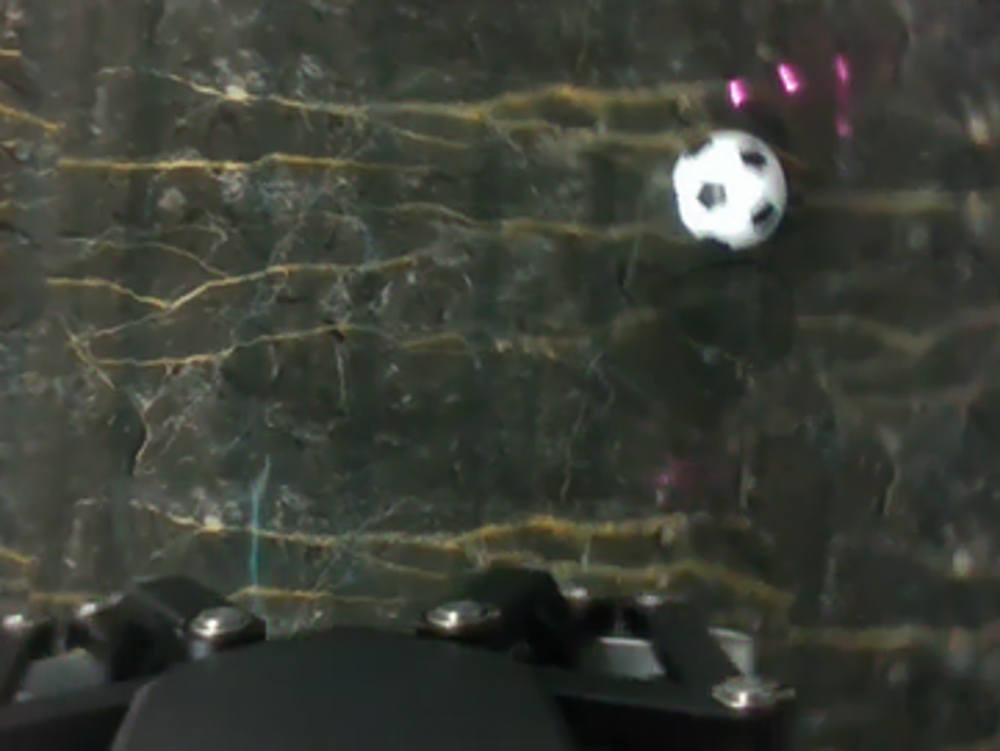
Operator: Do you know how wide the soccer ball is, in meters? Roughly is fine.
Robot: Approximately 0.03 meters.
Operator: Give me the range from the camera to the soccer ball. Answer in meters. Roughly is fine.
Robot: Approximately 0.40 meters.
